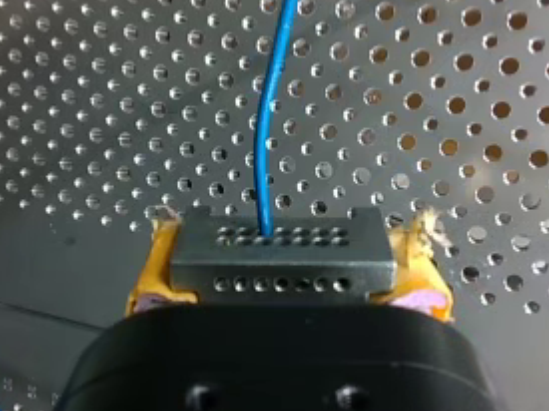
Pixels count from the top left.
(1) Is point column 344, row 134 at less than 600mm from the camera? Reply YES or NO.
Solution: YES
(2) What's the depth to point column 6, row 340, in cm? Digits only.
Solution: 40.0
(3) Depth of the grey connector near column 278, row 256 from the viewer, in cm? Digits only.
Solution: 11.2
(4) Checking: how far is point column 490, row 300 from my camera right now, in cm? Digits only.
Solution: 29.4
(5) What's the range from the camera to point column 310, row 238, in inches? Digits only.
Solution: 4.6
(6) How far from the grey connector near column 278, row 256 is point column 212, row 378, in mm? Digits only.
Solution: 39
